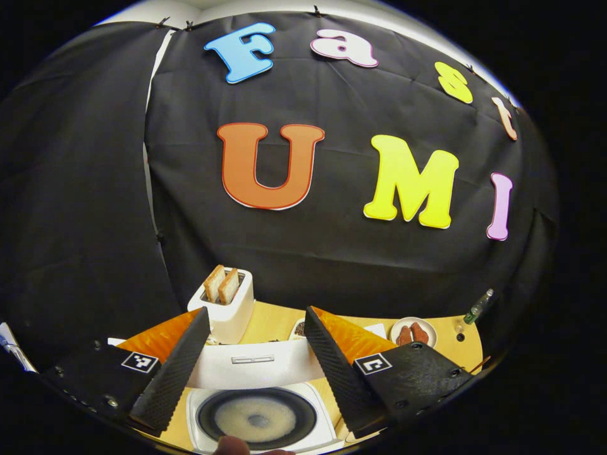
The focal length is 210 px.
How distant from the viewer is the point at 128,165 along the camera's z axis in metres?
0.409

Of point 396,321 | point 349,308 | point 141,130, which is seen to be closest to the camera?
point 141,130

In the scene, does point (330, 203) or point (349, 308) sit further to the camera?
point (349, 308)

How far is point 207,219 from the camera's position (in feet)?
1.950

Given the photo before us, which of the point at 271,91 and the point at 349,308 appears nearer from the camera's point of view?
the point at 271,91

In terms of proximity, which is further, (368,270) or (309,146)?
(368,270)

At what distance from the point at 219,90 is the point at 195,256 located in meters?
0.662

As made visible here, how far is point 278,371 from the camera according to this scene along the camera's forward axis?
0.339 ft

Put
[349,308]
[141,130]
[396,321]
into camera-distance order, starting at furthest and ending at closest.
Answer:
[349,308] > [396,321] > [141,130]

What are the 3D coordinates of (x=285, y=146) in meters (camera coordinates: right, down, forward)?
(-0.043, -0.264, 0.535)

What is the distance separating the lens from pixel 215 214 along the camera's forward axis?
0.591 meters

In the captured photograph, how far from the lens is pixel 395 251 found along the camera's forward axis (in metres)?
0.610

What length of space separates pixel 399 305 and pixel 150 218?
970mm

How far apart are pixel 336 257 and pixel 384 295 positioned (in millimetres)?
259

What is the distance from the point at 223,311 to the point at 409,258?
23.07 inches

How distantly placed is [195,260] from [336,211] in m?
0.530

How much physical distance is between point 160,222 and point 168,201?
3.84 inches

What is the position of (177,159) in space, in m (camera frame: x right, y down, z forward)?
(-0.388, -0.252, 0.514)

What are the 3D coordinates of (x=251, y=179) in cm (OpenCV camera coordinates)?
(-14.7, -16.3, 56.3)

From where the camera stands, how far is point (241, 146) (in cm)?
52.7

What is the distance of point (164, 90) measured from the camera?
403 millimetres

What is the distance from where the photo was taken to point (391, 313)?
0.681 meters

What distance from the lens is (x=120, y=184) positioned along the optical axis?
398 millimetres
